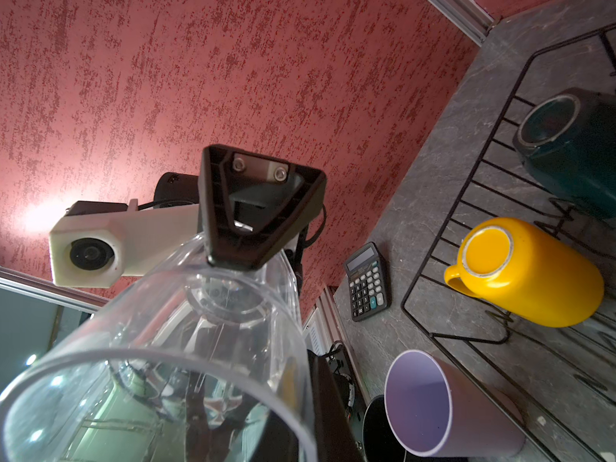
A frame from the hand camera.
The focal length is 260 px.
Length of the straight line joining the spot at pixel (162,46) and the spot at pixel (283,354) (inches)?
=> 27
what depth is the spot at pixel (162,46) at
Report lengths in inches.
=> 21
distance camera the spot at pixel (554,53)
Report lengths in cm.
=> 41
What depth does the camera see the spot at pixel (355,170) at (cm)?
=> 70
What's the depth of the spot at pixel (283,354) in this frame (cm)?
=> 7
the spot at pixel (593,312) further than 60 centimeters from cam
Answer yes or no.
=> No.
